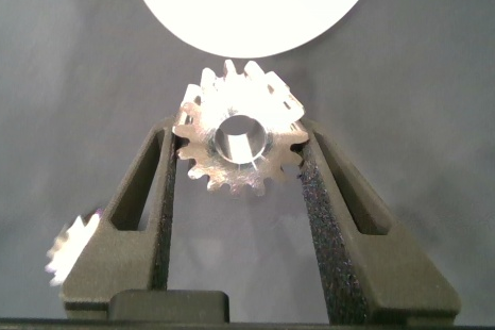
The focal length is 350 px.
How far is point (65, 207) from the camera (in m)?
0.229
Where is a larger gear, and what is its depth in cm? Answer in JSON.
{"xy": [241, 112], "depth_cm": 10.5}
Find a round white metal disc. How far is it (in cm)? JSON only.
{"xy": [245, 10], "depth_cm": 19.3}
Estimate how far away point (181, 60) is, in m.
0.209
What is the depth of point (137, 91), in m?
0.214
